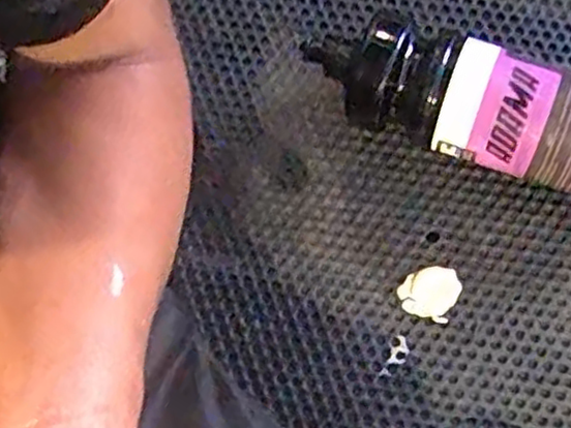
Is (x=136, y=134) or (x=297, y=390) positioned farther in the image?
(x=297, y=390)

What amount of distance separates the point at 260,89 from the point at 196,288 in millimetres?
157

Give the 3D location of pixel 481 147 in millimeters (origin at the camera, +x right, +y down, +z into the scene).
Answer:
(131, -44, 472)

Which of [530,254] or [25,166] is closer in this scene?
[25,166]

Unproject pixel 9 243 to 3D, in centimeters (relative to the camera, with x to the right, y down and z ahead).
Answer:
(-10.8, 1.3, 31.1)

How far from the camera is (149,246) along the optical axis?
319mm

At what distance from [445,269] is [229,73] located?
8.74 inches

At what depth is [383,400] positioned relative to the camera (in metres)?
0.486

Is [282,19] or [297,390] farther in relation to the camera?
[282,19]

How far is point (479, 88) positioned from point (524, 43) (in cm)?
11.8

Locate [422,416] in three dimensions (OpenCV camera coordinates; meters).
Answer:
(0.093, 0.138, 0.478)

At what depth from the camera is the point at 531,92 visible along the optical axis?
0.446 metres

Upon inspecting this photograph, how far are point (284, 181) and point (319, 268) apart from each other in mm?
70

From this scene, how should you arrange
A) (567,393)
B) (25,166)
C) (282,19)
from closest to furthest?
(25,166), (567,393), (282,19)

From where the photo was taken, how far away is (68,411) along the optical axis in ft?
0.893

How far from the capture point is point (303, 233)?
532 millimetres

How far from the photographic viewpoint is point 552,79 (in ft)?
1.452

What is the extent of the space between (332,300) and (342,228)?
0.053 meters

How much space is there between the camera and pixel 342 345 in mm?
503

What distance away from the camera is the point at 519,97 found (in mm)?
450

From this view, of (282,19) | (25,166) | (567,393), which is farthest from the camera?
(282,19)

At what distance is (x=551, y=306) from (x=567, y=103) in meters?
0.142

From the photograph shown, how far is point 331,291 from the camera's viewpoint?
51.6 centimetres
